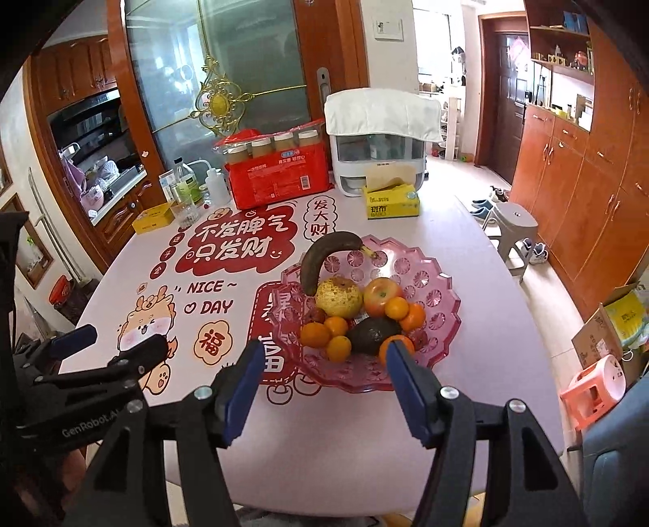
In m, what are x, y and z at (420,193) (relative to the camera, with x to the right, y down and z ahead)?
(0.282, -0.254, 0.664)

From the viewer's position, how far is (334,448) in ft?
0.881

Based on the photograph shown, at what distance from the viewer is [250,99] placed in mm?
625

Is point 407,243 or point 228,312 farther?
point 407,243

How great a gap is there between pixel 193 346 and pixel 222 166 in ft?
2.219

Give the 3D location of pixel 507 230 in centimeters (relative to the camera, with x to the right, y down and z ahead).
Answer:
(100.6, -27.1, 107.9)

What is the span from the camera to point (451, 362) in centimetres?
32.8

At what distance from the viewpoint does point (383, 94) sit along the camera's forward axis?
1.577 ft

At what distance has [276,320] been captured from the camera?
340 millimetres

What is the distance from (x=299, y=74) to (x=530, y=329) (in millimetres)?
890

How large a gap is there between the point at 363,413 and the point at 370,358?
0.265 ft

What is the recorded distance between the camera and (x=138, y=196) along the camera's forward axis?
4.786 feet

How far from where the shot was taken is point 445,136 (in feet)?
8.335

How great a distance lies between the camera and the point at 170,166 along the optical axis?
76.9 cm

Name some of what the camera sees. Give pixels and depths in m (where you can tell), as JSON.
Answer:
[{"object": "grey stool", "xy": [515, 228], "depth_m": 1.029}, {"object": "red apple", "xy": [381, 295], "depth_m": 0.365}, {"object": "dark avocado", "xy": [371, 335], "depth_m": 0.324}, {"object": "pink glass bowl", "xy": [442, 292]}, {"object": "browned banana", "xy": [320, 252], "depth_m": 0.397}, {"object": "pink stool", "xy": [596, 389]}]

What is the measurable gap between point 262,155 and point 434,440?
2.316 ft

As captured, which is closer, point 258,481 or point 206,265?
point 258,481

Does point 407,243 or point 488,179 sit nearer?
point 407,243
